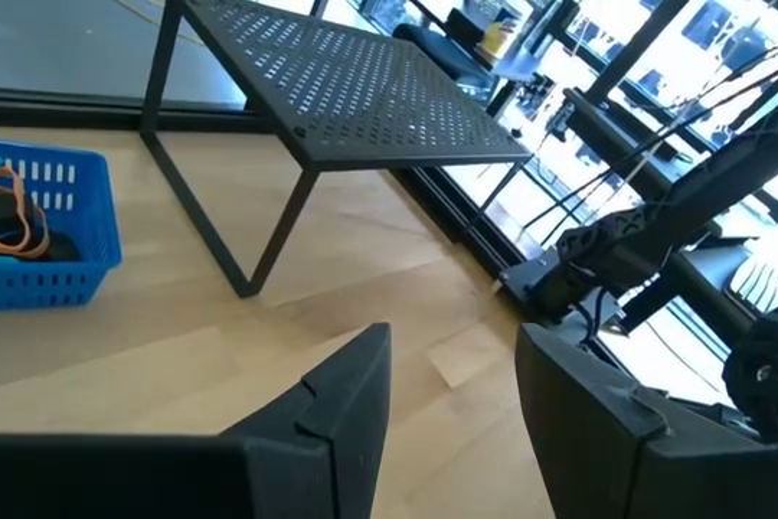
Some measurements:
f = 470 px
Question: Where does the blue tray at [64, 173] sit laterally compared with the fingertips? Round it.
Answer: 27 centimeters to the left

